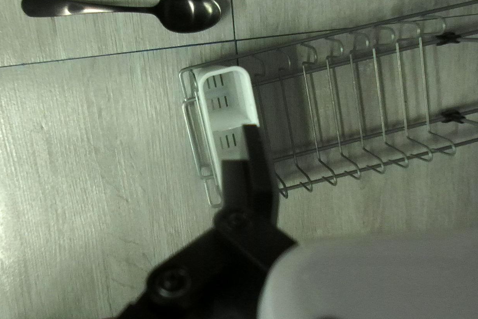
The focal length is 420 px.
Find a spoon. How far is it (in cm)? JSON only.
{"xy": [186, 10], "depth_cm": 42.5}
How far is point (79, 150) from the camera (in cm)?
45.2
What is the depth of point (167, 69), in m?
0.443
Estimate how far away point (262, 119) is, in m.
0.466
